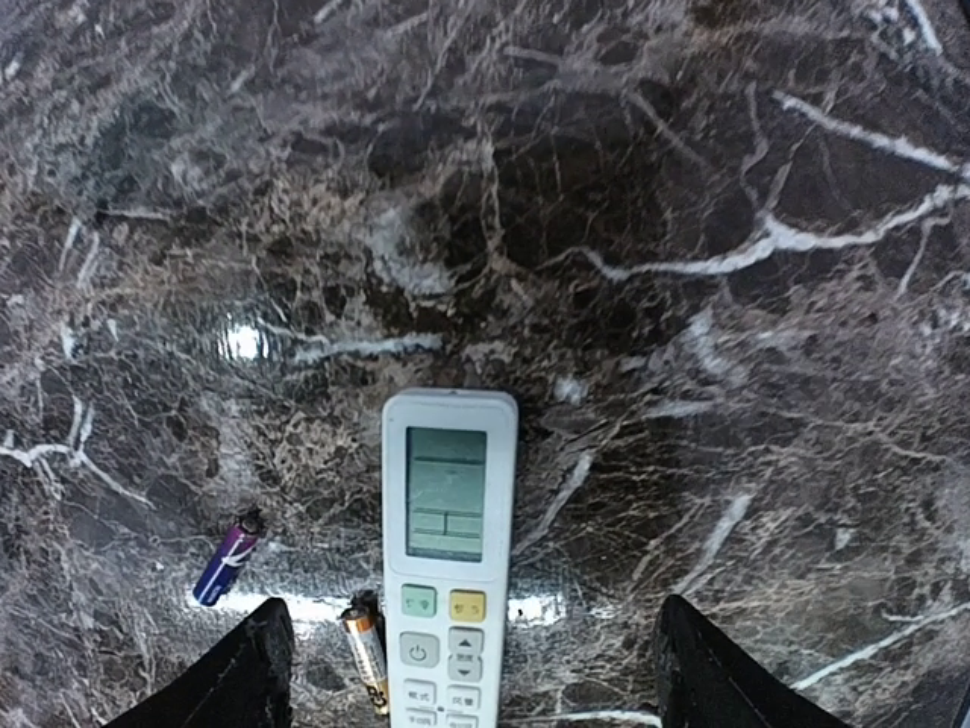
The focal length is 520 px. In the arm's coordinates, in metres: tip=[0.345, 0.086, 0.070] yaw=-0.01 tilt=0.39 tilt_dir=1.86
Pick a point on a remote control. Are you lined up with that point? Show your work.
Remote control: pixel (447, 563)
Where the gripper would land: (491, 546)
Gap right in the image ≈ -0.012 m
Gap up in the image ≈ -0.006 m
Image right, in the arm's axes = (cos(yaw), sin(yaw)) = (cos(-0.01), sin(-0.01)) = (1.000, -0.010)
Image up, in the arm's axes = (-sin(yaw), cos(yaw)) = (0.010, 1.000)
Move = gap right · image right + gap up · image up = -0.012 · (1.000, -0.010) + (-0.006) · (0.010, 1.000) = (-0.012, -0.006) m
Target = tip + move = (0.345, 0.086) + (-0.012, -0.006) = (0.333, 0.080) m
Distance to move = √((-0.012)² + (-0.006)²) = 0.013 m
Lined up (within 0.02 m)? 0.013 < 0.02, so yes
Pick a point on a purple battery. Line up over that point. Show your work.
Purple battery: pixel (229, 557)
Where the gripper would land: (491, 546)
Gap right in the image ≈ -0.091 m
Gap up in the image ≈ -0.018 m
Image right, in the arm's axes = (cos(yaw), sin(yaw)) = (cos(-0.01), sin(-0.01)) = (1.000, -0.010)
Image up, in the arm's axes = (-sin(yaw), cos(yaw)) = (0.010, 1.000)
Move = gap right · image right + gap up · image up = -0.091 · (1.000, -0.010) + (-0.018) · (0.010, 1.000) = (-0.091, -0.017) m
Target = tip + move = (0.345, 0.086) + (-0.091, -0.017) = (0.254, 0.069) m
Distance to move = √((-0.091)² + (-0.017)²) = 0.093 m
Already lined up (within 0.02 m)? 0.093 ≥ 0.02, so no
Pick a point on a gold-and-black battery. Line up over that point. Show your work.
Gold-and-black battery: pixel (366, 657)
Where the gripper would land: (491, 546)
Gap right in the image ≈ -0.043 m
Gap up in the image ≈ -0.052 m
Image right, in the arm's axes = (cos(yaw), sin(yaw)) = (cos(-0.01), sin(-0.01)) = (1.000, -0.010)
Image up, in the arm's axes = (-sin(yaw), cos(yaw)) = (0.010, 1.000)
Move = gap right · image right + gap up · image up = -0.043 · (1.000, -0.010) + (-0.052) · (0.010, 1.000) = (-0.044, -0.052) m
Target = tip + move = (0.345, 0.086) + (-0.044, -0.052) = (0.301, 0.034) m
Distance to move = √((-0.044)² + (-0.052)²) = 0.068 m
Already lined up (within 0.02 m)? 0.068 ≥ 0.02, so no
